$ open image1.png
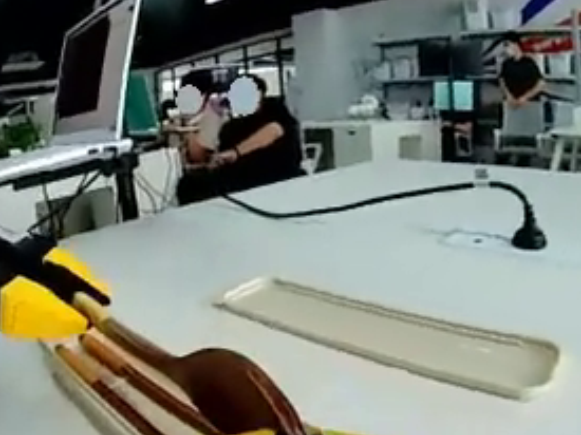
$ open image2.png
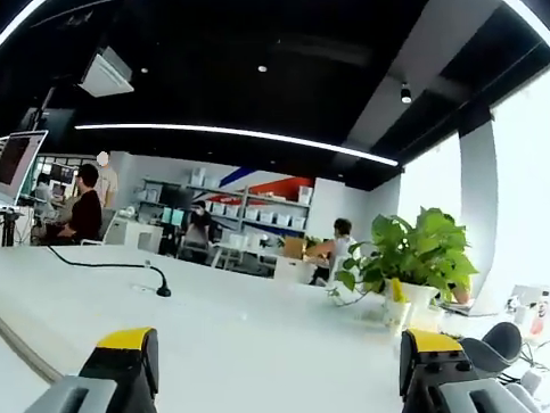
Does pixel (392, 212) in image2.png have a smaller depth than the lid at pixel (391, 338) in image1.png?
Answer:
No
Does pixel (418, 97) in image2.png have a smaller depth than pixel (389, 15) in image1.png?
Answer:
Yes
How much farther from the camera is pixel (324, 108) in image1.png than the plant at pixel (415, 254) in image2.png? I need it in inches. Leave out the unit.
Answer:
190.2
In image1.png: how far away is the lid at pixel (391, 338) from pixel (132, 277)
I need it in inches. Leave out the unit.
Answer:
10.2
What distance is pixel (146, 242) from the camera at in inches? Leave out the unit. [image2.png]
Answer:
130.5
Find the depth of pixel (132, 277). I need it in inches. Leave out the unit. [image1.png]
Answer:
16.1
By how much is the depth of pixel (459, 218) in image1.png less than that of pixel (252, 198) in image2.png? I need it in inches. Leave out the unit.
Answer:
177.8
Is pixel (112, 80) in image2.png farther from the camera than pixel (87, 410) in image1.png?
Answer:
Yes
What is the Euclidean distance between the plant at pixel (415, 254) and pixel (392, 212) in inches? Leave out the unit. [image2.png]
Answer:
148.0
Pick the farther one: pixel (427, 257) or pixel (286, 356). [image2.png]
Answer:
pixel (427, 257)
